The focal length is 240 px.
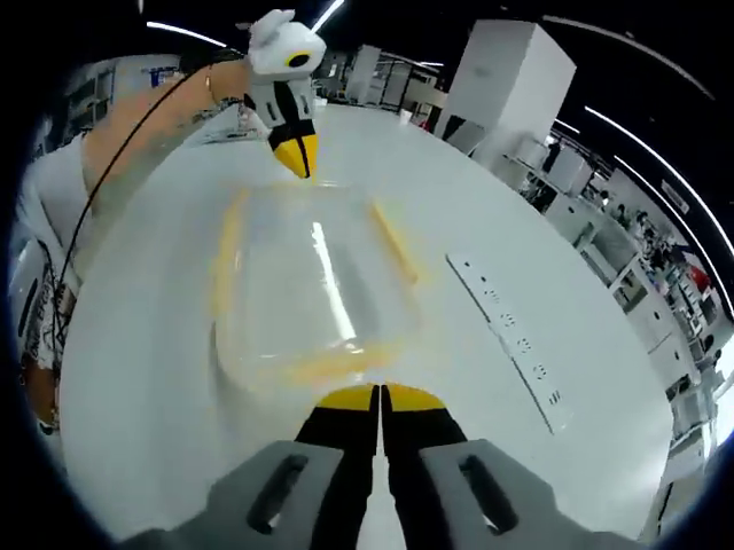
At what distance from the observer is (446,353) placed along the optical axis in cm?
23.5

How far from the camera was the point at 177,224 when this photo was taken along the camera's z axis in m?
0.26

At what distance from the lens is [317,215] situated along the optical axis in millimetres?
343

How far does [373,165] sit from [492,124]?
2507mm

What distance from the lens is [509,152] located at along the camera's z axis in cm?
236.9

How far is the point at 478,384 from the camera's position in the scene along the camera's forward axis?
217 mm

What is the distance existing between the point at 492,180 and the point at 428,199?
53.7 cm

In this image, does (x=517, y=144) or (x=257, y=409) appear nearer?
(x=257, y=409)

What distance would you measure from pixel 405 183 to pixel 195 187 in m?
0.44

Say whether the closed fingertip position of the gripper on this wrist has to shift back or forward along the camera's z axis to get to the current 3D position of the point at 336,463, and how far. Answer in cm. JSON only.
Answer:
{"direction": "back", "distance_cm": 7.8}

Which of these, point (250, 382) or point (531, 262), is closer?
point (250, 382)

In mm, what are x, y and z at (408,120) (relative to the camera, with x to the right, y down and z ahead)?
(184, -991, 1272)

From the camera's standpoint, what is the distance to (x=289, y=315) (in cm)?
22.0

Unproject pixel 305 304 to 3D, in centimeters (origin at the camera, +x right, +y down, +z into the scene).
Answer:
(-7.4, 2.5, 23.4)

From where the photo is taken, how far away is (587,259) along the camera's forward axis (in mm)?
1419

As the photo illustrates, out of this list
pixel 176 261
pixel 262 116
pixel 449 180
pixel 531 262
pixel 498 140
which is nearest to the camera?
pixel 262 116

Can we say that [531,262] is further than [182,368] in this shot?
Yes

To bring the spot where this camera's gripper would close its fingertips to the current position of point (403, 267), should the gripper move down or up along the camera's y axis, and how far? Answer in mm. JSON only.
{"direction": "up", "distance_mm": 70}

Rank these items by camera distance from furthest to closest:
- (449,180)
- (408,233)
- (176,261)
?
(449,180), (408,233), (176,261)

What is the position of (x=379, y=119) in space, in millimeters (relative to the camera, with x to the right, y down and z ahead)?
(-2, -906, 1159)

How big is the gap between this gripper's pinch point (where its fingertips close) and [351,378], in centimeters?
8.0

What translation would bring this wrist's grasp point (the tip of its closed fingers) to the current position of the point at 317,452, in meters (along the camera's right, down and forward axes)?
(-0.029, -0.007, -0.074)

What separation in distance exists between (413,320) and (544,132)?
3570 mm

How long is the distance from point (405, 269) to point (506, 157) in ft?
9.45

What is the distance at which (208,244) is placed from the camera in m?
0.25

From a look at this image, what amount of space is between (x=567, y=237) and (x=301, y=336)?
223.8cm

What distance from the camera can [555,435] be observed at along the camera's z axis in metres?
0.18
